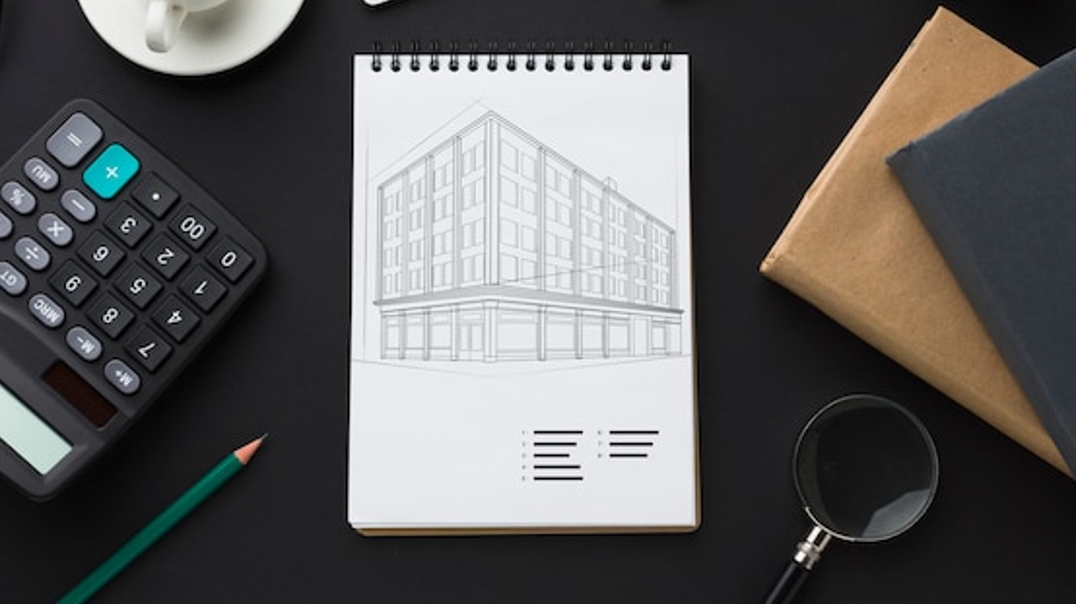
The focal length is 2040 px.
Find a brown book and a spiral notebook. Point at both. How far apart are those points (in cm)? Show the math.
Brown book: at (890, 237), depth ≈ 89.4 cm
Spiral notebook: at (523, 294), depth ≈ 91.0 cm
Gap in the image plane ≈ 16.3 cm
Depth gap = 91.0 - 89.4 = 1.6 cm
Distance = sqrt(gap in the image plane^2 + depth gap^2) = sqrt(16.3^2 + 1.6^2) = 16.4 cm
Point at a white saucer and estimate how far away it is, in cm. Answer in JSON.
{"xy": [245, 6], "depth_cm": 90.5}
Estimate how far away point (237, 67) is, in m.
0.913
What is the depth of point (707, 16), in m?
0.927
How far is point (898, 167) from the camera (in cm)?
89.0
